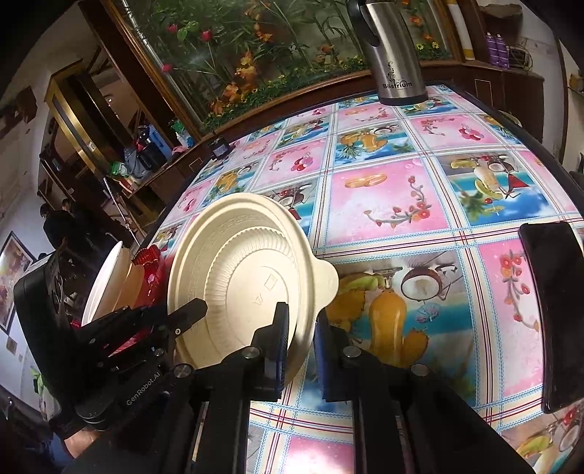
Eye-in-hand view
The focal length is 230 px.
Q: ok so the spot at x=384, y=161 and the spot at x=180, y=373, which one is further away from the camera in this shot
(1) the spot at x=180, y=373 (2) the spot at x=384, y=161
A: 2
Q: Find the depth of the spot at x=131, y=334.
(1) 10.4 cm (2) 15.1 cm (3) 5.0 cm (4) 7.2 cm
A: 2
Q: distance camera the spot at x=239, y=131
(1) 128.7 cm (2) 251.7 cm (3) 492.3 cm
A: 1
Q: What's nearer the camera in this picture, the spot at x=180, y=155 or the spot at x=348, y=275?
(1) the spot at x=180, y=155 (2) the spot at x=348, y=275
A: 2
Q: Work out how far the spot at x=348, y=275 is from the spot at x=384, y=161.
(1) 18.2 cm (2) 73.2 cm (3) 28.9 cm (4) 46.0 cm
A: 1
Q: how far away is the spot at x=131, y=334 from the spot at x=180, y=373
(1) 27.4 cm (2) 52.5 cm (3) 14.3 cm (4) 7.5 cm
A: 3
